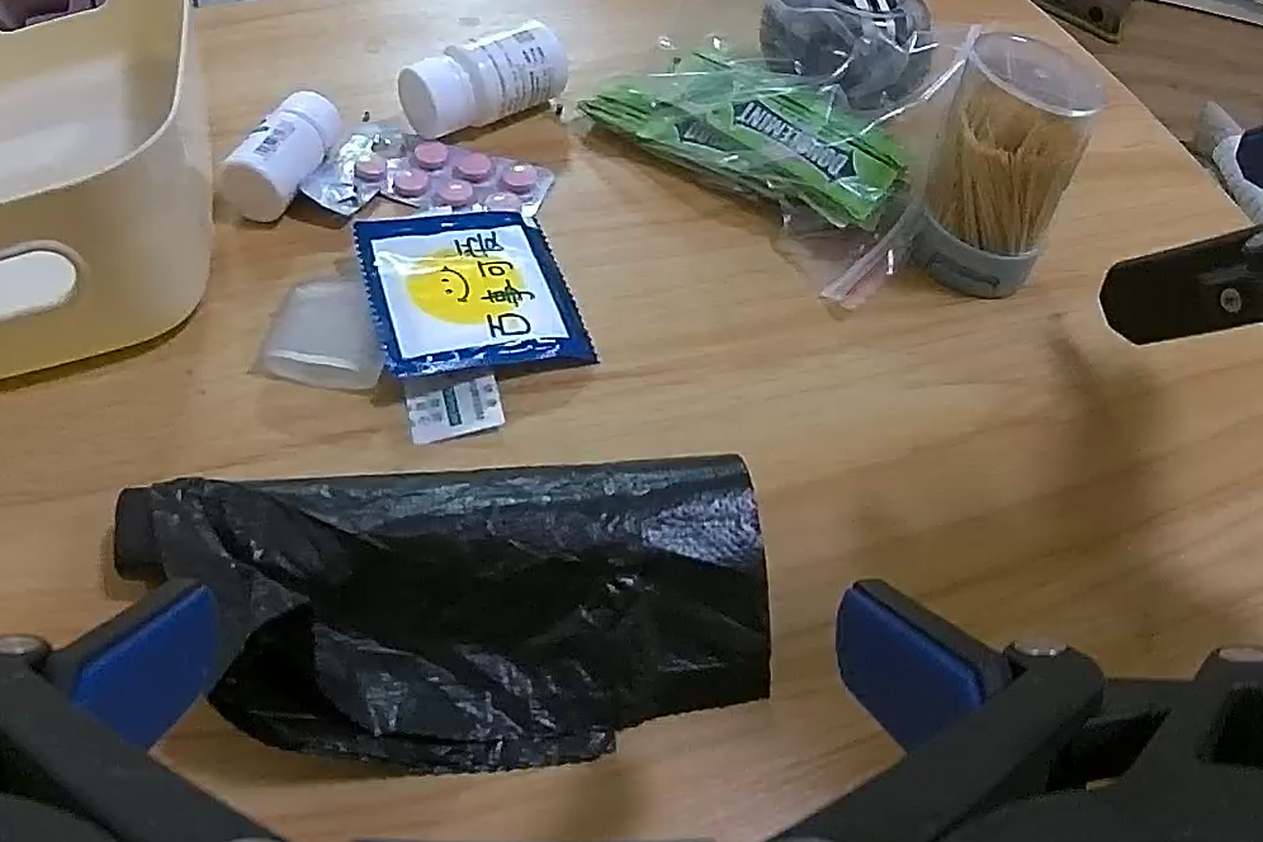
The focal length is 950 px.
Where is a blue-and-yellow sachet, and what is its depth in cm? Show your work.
Pixel: (472, 303)
Opposite edges: (366, 304), (564, 285)
Apparent span = sqrt((564 - 366)**2 + (304 - 285)**2) = 199 px
Physical span ~ 6.0 cm
Distance = focal length * physical span / apparent span = 950 * 6.0 / 199 = 28.6 cm
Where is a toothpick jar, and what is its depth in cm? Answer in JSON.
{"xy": [1006, 161], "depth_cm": 26.2}
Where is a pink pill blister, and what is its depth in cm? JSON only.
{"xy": [464, 176], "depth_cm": 33.1}
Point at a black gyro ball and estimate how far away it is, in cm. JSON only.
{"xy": [845, 27], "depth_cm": 32.3}
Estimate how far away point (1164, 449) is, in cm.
25.9
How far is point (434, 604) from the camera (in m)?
0.207
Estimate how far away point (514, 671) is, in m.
0.202
